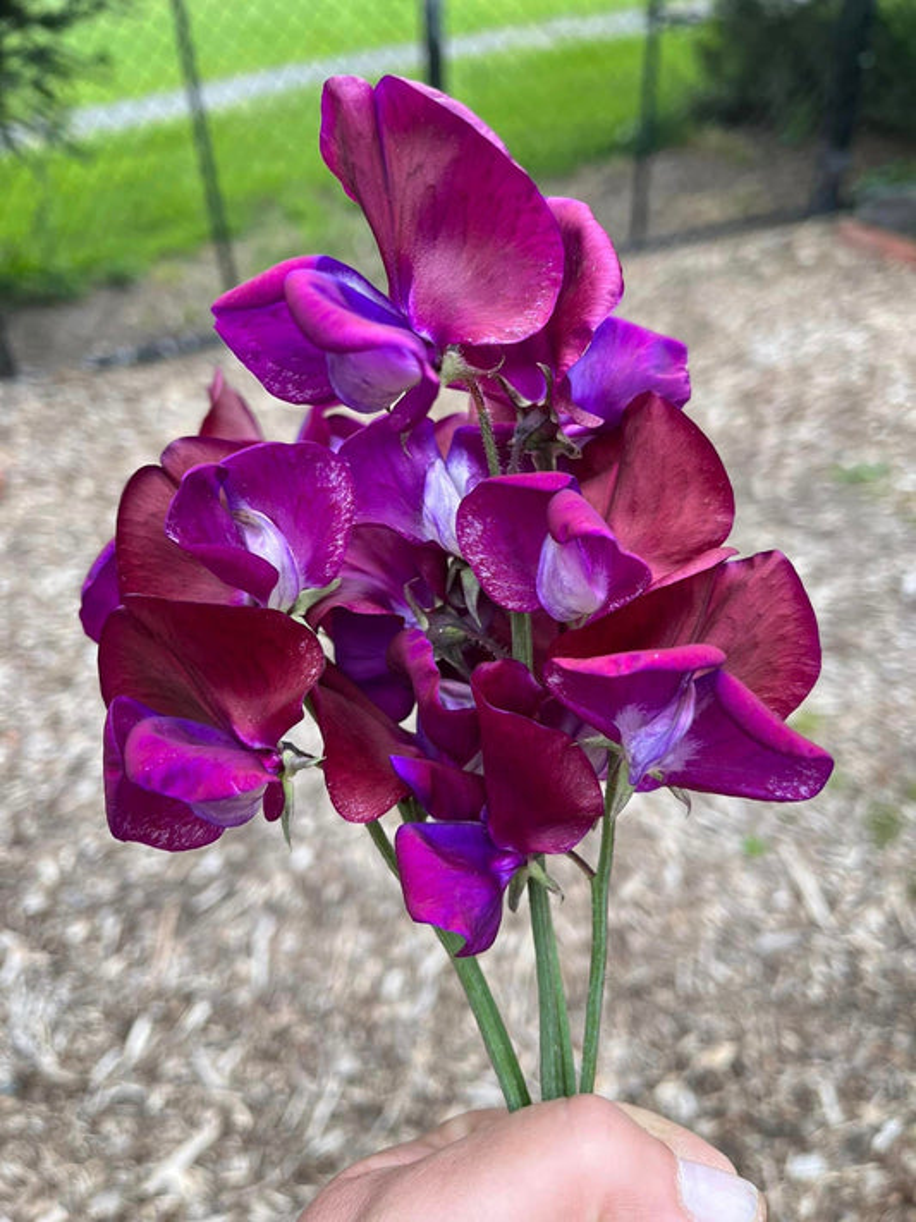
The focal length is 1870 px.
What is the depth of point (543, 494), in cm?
28.6
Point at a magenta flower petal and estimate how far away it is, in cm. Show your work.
Position in the image: (690, 724)
Edge pixels: (549, 662), (824, 782)
Span in pixels = √((824 − 549)² + (782 − 662)²) = 300 px
Physical span ≈ 4.6 cm
Depth = focal length × physical span / span in pixels = 1870 × 4.6 / 300 = 28.7 cm
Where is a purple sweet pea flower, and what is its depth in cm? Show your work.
Position in the image: (423, 246)
Edge pixels: (296, 401), (492, 133)
Span in pixels = √((492 − 296)² + (401 − 133)²) = 332 px
Physical span ≈ 5.1 cm
Depth = focal length × physical span / span in pixels = 1870 × 5.1 / 332 = 28.7 cm
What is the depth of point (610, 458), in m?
0.31
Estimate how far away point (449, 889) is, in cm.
30.0
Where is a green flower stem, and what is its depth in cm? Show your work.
Position in the image: (600, 922)
Edge pixels: (586, 1093), (617, 757)
Span in pixels = √((617 − 586)² + (1093 − 757)²) = 337 px
Physical span ≈ 5.7 cm
Depth = focal length × physical span / span in pixels = 1870 × 5.7 / 337 = 31.6 cm
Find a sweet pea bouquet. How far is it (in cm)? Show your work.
Position in the image: (444, 568)
Edge pixels: (392, 78), (521, 1100)
Span in pixels = √((521 − 392)² + (1100 − 78)²) = 1030 px
Physical span ≈ 16.4 cm
Depth = focal length × physical span / span in pixels = 1870 × 16.4 / 1030 = 29.8 cm
